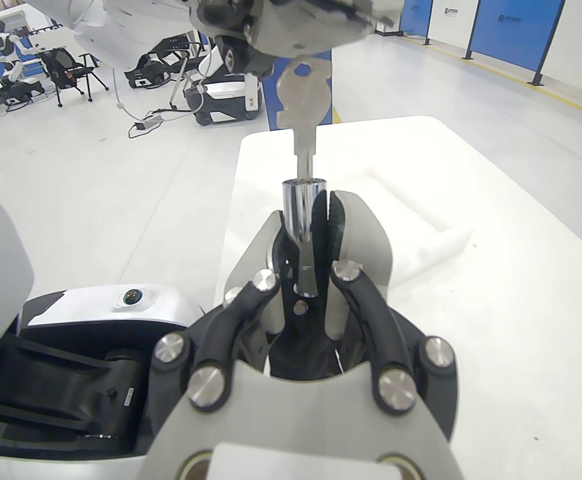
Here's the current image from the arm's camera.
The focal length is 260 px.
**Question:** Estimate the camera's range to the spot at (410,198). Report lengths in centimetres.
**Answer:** 45.9 centimetres.

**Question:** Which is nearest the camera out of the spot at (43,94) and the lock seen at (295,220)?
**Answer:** The lock seen at (295,220).

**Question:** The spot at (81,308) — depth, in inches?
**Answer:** 28.9 inches.

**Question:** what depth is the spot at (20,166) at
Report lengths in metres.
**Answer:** 2.179 metres.

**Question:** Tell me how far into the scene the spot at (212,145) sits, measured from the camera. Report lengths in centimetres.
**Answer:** 215.4 centimetres.

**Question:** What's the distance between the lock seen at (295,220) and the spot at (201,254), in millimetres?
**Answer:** 1307 millimetres.

